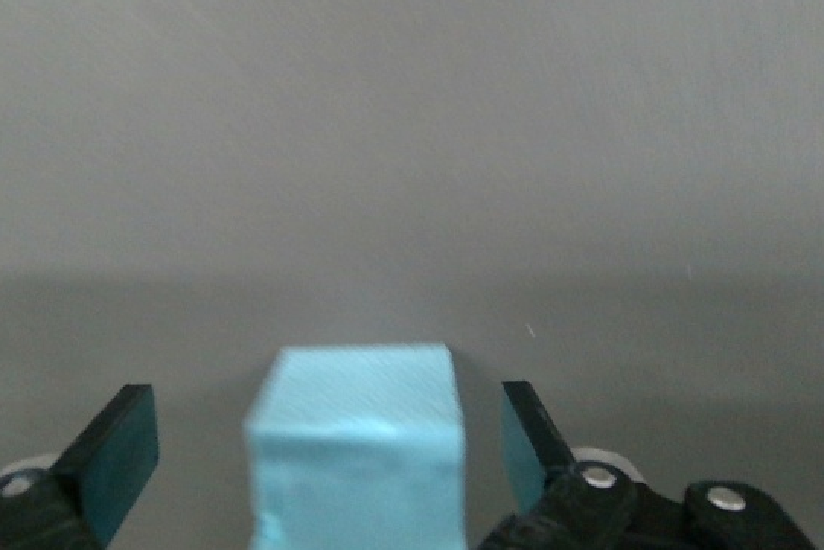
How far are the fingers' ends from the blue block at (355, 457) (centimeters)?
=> 1.3 centimeters
